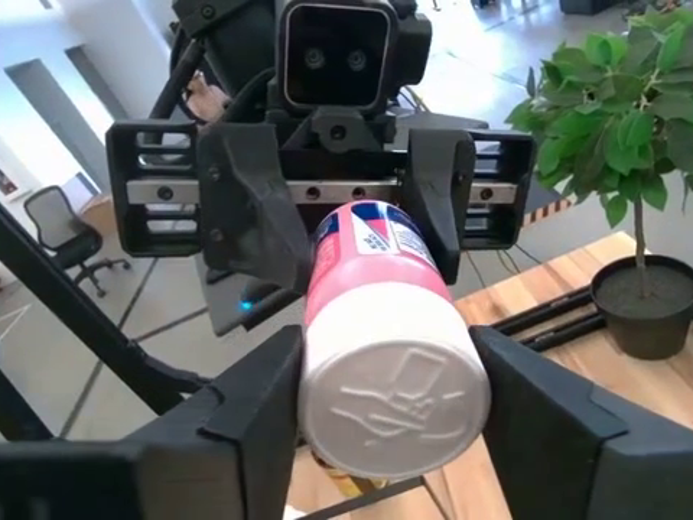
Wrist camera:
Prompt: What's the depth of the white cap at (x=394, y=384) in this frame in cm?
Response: 8.5

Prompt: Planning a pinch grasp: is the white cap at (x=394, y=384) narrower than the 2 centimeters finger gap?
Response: Nope

